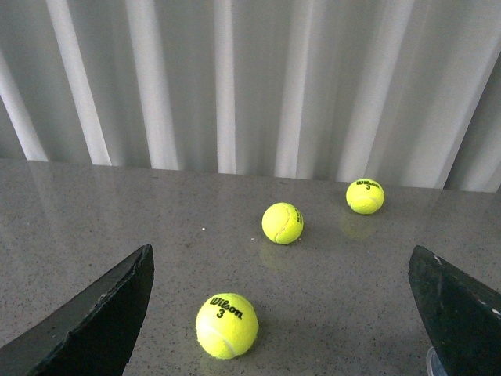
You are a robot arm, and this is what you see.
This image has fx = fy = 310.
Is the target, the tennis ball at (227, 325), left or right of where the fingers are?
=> left
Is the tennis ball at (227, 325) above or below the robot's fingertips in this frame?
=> below
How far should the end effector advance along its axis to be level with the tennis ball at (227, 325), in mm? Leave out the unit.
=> 132
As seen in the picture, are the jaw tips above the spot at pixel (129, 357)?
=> yes
